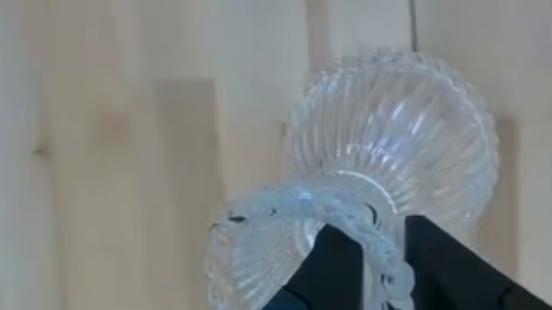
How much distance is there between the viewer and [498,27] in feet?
0.686

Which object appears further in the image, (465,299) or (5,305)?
(5,305)

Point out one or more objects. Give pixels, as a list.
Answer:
- clear ribbed glass candle holder [367, 182]

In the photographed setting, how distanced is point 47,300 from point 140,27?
14.9cm

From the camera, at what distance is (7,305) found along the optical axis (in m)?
0.303

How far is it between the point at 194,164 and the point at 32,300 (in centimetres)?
12.0

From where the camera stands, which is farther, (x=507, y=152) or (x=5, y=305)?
(x=5, y=305)

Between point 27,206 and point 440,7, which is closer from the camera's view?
point 440,7

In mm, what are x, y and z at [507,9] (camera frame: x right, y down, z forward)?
(92, -58, 207)

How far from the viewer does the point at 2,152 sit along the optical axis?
0.936ft

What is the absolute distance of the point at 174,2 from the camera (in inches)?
9.68

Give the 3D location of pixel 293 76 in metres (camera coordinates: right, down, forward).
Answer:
(0.008, -0.034, 0.237)

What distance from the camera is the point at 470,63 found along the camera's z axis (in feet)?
0.704

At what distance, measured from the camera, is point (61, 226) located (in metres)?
0.284

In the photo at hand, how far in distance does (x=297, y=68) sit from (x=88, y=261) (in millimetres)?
144

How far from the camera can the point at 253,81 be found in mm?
242

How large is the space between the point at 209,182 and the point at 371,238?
166 millimetres

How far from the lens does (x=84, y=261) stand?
0.284m
